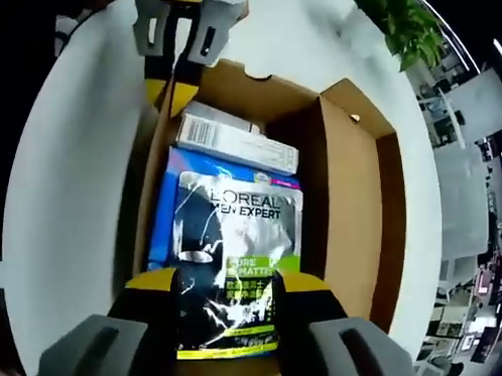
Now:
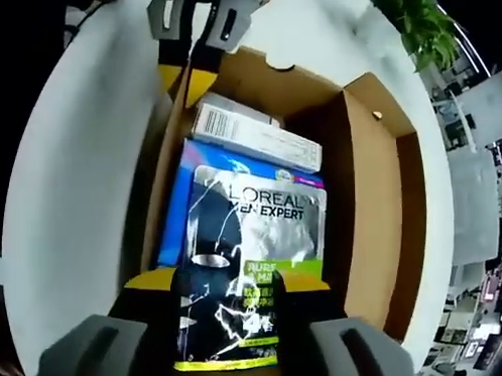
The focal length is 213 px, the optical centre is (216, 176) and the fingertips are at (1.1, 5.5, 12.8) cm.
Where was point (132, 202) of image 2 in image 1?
[124, 203]
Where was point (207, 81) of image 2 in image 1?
[189, 93]
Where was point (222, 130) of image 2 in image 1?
[203, 138]
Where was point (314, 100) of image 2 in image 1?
[292, 106]
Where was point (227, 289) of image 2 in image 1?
[212, 283]
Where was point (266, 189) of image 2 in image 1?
[245, 191]
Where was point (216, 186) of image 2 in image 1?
[198, 190]
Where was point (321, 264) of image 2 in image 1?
[298, 260]
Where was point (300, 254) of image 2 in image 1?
[279, 251]
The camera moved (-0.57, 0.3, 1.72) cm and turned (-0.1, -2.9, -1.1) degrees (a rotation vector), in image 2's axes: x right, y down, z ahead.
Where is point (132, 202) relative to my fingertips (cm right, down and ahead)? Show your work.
Match in image 1: (124, 203)
Lens distortion: small
With the camera's turn undone = (124, 203) rotated by (0.1, 2.9, 1.1) degrees = (136, 200)
Disparity in x = 136 - 132 = 4 px, too small to triangulate
Depth ≈ 20.0 cm
Right of the camera ≈ -8.4 cm
Down from the camera ≈ 2.6 cm
Offset = (right, down, depth) - fingertips = (-8.4, 2.6, 20.0) - (1.1, 5.5, 12.8) = (-9.5, -2.9, 7.2) cm
Would the fingertips close on that exact spot? no
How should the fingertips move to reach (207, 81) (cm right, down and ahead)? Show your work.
Match in image 1: (189, 93)
Lens distortion: too large to triangulate
Depth ≈ 16.7 cm
Right of the camera ≈ -0.8 cm
Down from the camera ≈ -8.0 cm
Offset = (right, down, depth) - fingertips = (-0.8, -8.0, 16.7) - (1.1, 5.5, 12.8) = (-1.9, -13.5, 3.9) cm
Would the fingertips close on that exact spot? no
